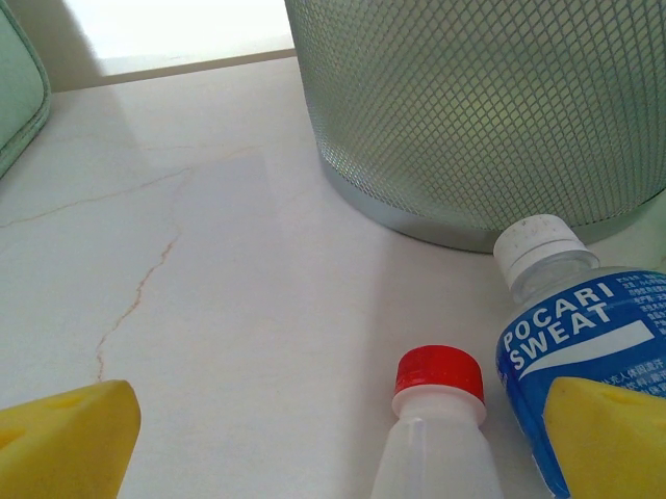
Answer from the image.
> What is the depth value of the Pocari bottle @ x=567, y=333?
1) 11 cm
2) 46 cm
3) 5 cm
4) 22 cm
1
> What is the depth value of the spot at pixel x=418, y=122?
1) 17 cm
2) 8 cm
1
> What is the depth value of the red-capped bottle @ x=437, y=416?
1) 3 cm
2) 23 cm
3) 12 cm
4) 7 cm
3
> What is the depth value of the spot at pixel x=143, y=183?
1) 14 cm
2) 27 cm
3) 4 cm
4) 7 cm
2
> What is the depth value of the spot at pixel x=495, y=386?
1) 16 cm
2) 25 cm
1
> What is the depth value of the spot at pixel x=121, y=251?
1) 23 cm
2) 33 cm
1
